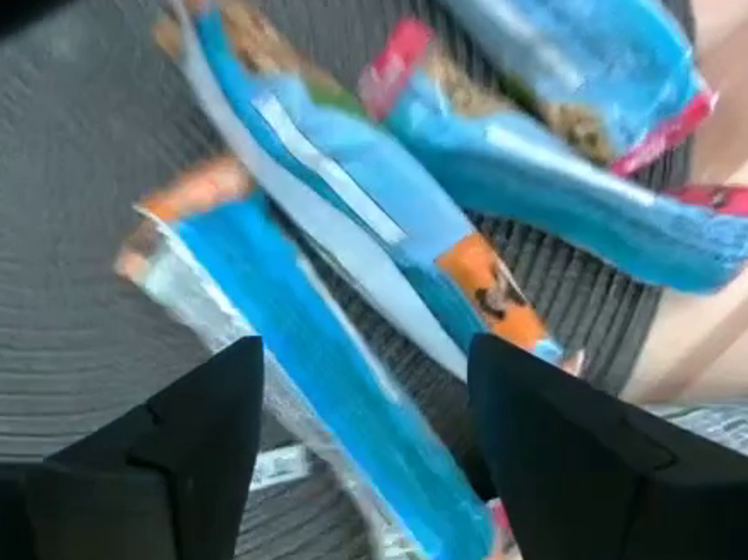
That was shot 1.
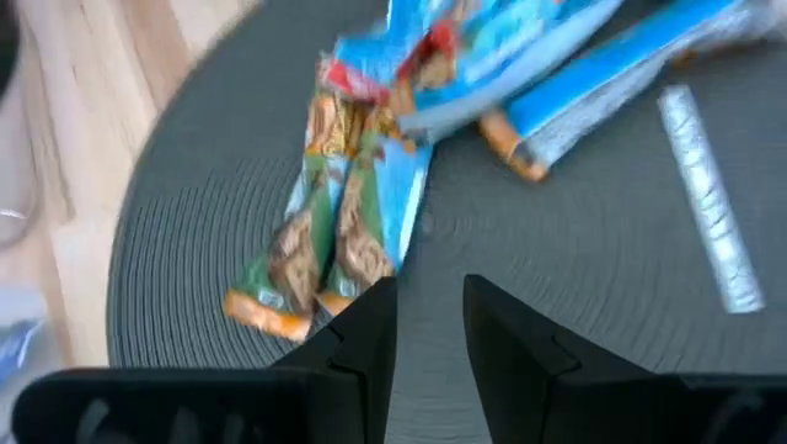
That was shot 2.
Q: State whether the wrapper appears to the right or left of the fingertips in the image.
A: left
